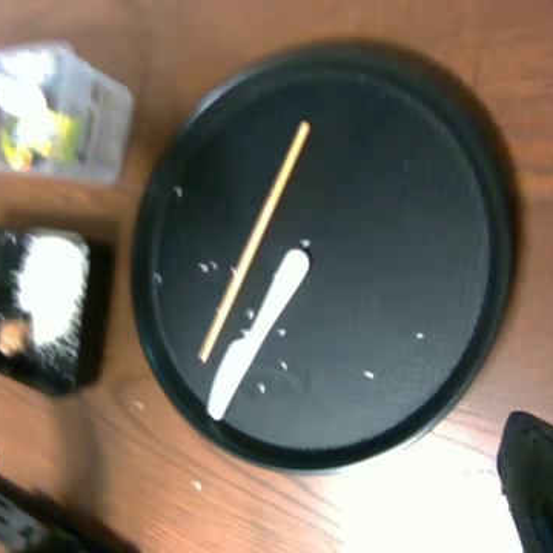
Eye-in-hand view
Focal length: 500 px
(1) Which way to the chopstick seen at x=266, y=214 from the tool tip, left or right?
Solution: Right
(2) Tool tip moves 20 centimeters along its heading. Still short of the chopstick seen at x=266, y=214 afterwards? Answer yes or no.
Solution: Yes
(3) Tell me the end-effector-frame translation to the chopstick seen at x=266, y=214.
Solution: Right by 1.6 centimeters, down by 7.0 centimeters, forward by 37.0 centimeters
